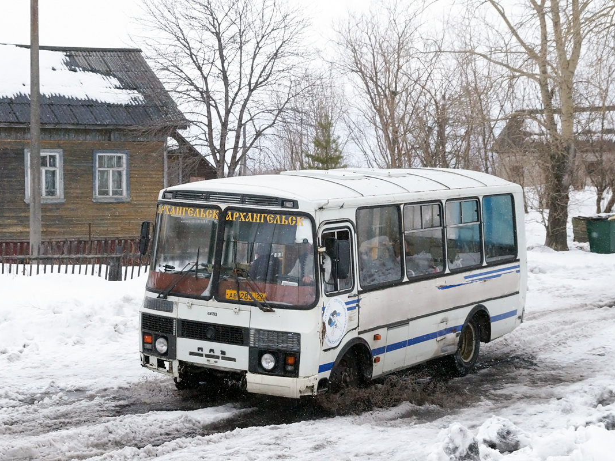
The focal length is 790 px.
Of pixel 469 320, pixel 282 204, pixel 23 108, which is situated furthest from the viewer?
pixel 23 108

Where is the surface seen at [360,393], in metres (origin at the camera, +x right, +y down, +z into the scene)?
(0.56, 1.72, 8.32)

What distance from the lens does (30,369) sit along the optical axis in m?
9.55

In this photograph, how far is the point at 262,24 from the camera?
26954mm

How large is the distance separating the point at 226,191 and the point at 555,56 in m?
16.6

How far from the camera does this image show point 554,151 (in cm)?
2392

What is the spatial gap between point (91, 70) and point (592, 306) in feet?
60.5

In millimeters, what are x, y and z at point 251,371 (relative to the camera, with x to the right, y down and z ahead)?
(-536, 1358, 7585)

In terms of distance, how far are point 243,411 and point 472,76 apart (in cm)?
2515

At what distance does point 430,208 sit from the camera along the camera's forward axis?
376 inches

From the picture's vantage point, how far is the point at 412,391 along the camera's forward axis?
896 cm

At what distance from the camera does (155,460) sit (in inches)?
249

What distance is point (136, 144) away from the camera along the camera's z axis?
25273 millimetres

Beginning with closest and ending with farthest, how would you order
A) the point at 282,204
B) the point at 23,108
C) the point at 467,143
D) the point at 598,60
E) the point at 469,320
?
1. the point at 282,204
2. the point at 469,320
3. the point at 598,60
4. the point at 23,108
5. the point at 467,143

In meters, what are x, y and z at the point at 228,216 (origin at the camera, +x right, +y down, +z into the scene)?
(-0.79, -0.13, 7.87)

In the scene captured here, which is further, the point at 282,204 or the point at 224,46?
the point at 224,46

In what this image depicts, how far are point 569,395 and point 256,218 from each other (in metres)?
3.95

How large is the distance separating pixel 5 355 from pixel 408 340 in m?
5.08

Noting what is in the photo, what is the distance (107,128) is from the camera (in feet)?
80.0

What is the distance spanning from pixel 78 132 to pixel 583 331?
1719cm

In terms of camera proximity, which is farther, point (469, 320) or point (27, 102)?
point (27, 102)

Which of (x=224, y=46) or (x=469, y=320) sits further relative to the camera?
(x=224, y=46)

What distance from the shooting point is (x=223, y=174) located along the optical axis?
86.9ft
